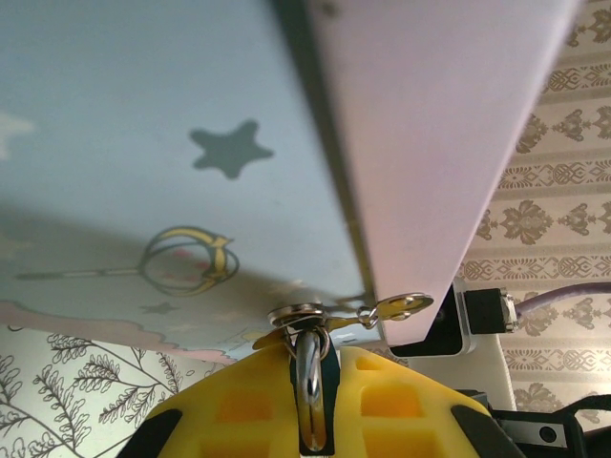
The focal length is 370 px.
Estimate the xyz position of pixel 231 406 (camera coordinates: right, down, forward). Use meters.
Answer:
(-0.014, 0.033, 0.069)

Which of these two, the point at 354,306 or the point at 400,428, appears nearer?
the point at 400,428

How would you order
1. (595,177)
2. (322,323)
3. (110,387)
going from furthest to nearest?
1. (595,177)
2. (110,387)
3. (322,323)

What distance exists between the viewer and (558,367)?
22.16 inches

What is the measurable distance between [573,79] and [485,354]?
0.558m

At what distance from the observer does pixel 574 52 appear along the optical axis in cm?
55.2

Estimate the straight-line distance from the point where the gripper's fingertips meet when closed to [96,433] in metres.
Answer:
0.070

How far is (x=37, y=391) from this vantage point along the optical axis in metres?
0.091

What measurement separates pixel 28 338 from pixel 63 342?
10 millimetres

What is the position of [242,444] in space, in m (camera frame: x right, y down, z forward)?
(-0.010, 0.034, 0.059)

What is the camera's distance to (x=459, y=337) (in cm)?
18.4

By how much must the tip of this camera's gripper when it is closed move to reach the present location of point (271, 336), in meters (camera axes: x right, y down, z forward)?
(-0.011, -0.007, 0.003)

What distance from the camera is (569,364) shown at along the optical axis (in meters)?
0.560

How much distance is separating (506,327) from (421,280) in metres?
0.134

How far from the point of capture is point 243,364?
0.081 m

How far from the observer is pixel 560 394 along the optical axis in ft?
1.847

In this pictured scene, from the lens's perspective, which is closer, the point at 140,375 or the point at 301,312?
the point at 301,312

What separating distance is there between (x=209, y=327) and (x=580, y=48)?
695 mm

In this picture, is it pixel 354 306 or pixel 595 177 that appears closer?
pixel 354 306

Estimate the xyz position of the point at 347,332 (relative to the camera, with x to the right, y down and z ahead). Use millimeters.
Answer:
(11, 30, 108)

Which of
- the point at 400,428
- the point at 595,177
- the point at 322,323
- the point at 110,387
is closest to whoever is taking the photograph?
the point at 400,428

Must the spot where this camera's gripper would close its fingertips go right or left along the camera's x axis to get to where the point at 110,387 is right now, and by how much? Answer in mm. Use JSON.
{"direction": "left", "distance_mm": 63}

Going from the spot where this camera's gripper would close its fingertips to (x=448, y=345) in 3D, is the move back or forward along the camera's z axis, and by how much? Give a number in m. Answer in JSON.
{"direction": "forward", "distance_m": 0.093}

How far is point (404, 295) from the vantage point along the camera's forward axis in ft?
0.285

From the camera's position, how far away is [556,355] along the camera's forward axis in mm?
563

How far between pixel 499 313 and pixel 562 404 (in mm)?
526

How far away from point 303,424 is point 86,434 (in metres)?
0.079
